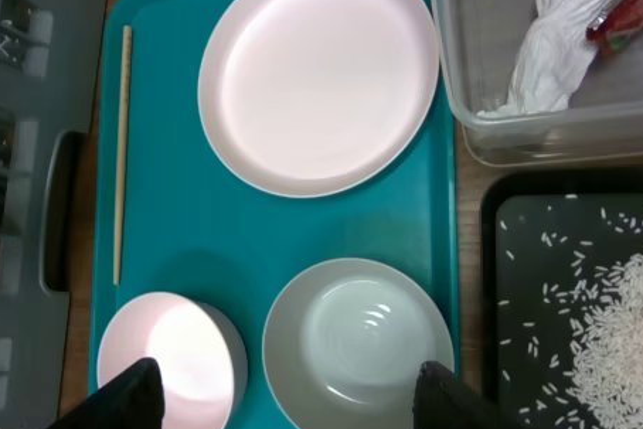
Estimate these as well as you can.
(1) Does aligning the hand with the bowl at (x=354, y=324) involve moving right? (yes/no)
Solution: yes
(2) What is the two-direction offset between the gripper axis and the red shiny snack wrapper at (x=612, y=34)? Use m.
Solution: right 0.186 metres / up 0.058 metres
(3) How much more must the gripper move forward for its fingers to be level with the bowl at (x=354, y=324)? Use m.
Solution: about 0.190 metres
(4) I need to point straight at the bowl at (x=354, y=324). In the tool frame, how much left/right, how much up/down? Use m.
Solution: right 0.047 metres / down 0.132 metres
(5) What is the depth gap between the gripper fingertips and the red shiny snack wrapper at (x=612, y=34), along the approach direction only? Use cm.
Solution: about 21.1 centimetres
